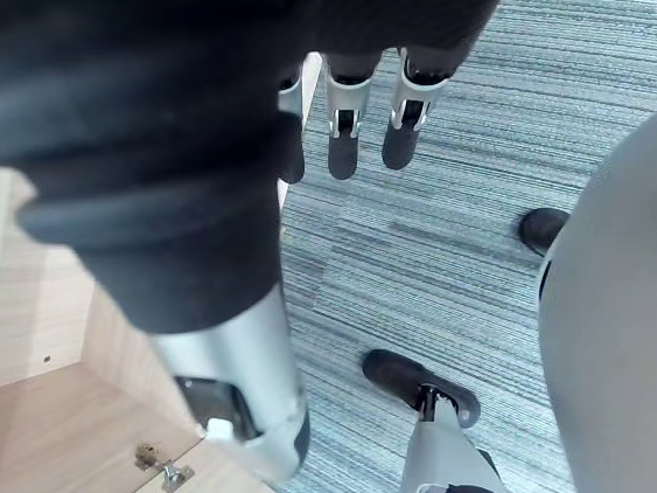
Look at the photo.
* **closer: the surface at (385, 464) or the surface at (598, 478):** The surface at (598, 478).
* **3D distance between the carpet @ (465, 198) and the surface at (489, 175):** 47 millimeters.
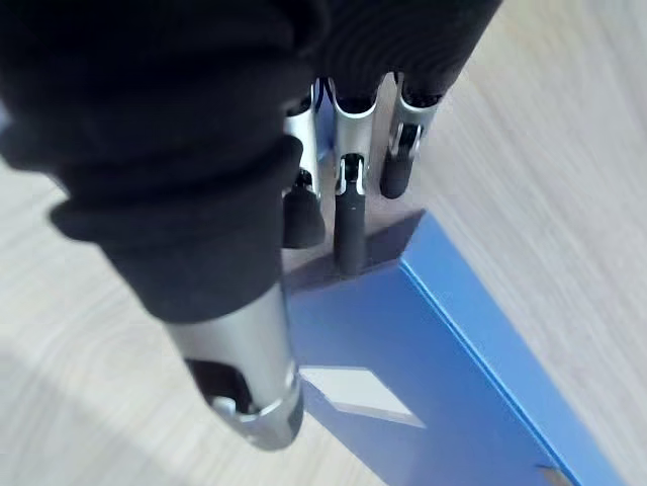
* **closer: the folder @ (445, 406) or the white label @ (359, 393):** The folder.
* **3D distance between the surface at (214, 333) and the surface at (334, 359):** 168 millimeters.
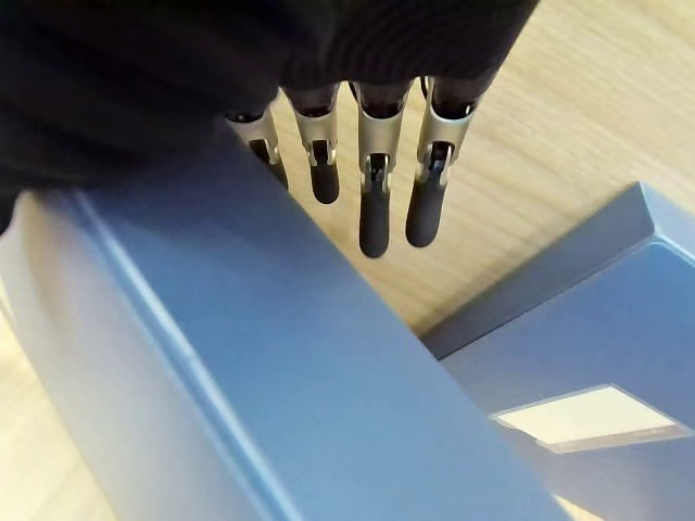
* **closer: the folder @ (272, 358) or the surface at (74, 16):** The surface at (74, 16).
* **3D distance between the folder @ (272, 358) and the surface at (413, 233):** 97 millimeters.
